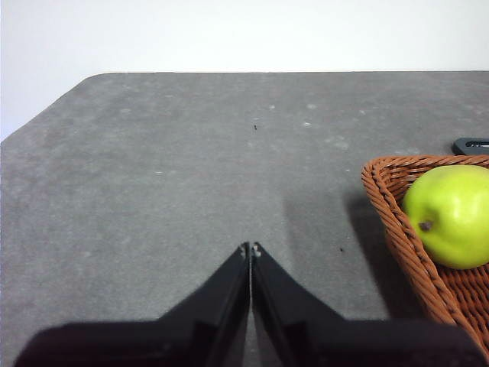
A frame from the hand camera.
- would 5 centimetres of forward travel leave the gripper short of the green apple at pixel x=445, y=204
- yes
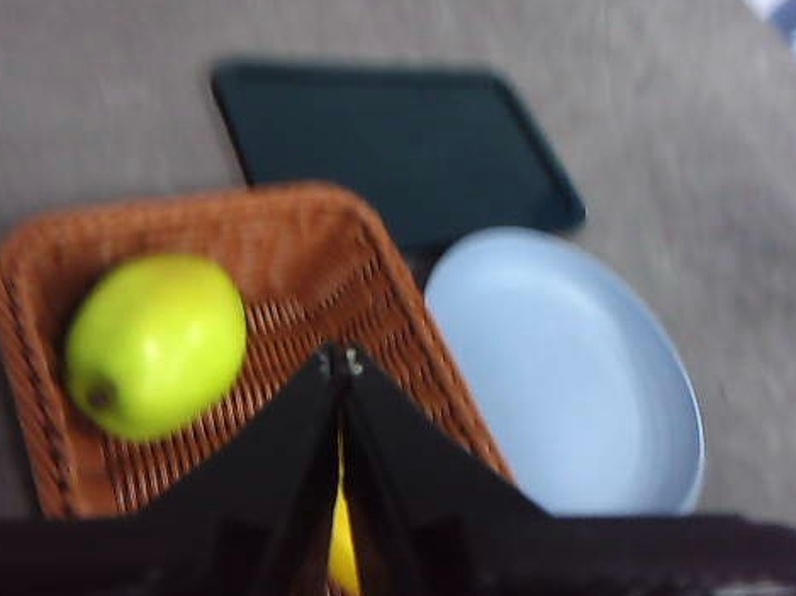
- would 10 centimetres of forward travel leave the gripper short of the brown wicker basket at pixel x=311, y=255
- yes
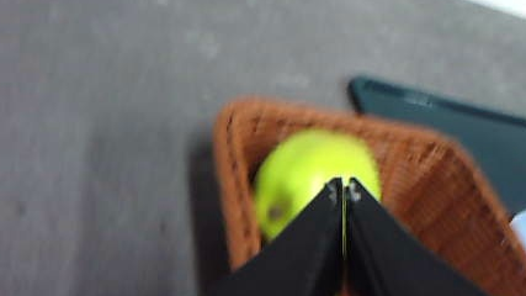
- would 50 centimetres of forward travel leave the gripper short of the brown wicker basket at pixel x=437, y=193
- no
